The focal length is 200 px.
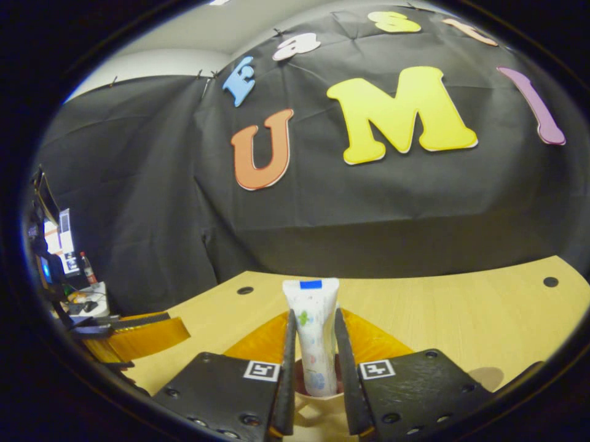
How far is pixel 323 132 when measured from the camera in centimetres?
54.1

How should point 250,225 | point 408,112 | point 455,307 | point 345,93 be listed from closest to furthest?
1. point 455,307
2. point 408,112
3. point 345,93
4. point 250,225

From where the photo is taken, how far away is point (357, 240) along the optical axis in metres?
0.526

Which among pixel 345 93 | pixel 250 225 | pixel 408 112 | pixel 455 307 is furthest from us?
pixel 250 225

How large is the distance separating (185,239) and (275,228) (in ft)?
1.403

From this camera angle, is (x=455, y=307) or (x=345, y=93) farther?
(x=345, y=93)

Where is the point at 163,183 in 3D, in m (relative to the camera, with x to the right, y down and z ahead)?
(-0.601, -0.210, 0.766)

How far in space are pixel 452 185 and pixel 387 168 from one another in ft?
0.552

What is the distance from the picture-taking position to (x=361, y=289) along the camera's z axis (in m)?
0.471

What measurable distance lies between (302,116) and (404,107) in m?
0.315

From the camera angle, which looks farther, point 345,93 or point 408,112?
point 345,93

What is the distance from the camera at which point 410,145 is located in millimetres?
406

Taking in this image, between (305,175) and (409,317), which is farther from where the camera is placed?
(305,175)

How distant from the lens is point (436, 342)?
0.661 ft

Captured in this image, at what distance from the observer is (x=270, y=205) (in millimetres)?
681

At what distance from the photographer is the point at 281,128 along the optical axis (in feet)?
2.034

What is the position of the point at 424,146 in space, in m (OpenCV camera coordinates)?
(0.300, -0.213, 0.383)

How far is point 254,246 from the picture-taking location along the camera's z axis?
0.753m

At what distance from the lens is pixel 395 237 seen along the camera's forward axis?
463 mm

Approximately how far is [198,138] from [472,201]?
3.499ft

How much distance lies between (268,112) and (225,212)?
0.466 meters

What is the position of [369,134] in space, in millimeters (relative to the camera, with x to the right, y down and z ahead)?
(187, -263, 465)

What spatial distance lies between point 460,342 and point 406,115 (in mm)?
562
